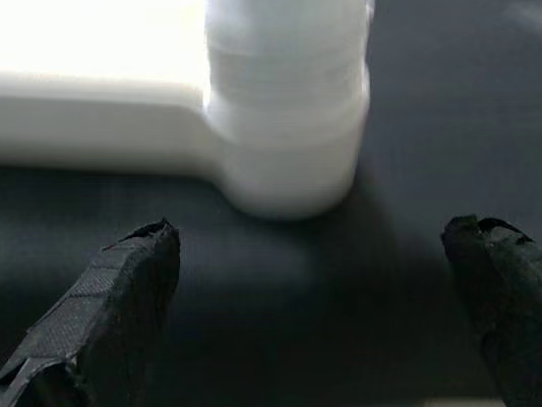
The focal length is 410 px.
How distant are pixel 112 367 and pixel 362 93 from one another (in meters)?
0.123

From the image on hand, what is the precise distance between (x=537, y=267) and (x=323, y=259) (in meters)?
0.084

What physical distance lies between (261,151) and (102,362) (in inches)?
3.75

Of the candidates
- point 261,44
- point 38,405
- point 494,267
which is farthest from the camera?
point 261,44

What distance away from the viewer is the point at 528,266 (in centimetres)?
7.4

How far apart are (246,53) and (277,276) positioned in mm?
76

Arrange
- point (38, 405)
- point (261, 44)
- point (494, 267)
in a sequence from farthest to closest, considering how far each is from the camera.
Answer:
1. point (261, 44)
2. point (494, 267)
3. point (38, 405)

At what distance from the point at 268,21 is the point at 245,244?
78 millimetres

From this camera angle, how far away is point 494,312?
0.081 m

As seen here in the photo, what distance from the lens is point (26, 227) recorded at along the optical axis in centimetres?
16.1

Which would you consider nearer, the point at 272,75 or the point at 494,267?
the point at 494,267

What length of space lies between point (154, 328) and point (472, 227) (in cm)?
7.2

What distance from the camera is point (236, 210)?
16.8 centimetres

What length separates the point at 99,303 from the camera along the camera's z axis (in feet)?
0.229

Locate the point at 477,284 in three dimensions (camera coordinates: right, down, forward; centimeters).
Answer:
(4.4, 1.7, 8.7)

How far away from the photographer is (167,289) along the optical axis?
0.094 meters

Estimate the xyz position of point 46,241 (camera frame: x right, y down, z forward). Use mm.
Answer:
(-85, 14, 158)

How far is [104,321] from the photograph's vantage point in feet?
0.224

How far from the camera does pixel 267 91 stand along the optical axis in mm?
132

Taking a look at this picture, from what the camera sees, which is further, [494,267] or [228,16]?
[228,16]

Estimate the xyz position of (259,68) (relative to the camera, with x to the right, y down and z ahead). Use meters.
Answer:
(-0.003, -0.042, 0.127)

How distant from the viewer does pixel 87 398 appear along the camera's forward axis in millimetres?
64

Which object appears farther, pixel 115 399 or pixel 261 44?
pixel 261 44
